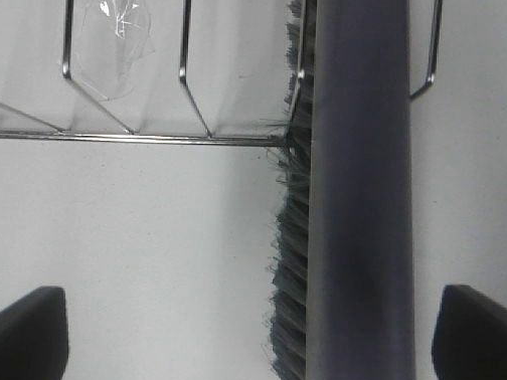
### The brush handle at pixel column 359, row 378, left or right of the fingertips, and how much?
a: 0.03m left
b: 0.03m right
b

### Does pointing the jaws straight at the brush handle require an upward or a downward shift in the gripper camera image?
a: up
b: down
b

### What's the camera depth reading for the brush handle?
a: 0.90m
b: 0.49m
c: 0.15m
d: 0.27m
c

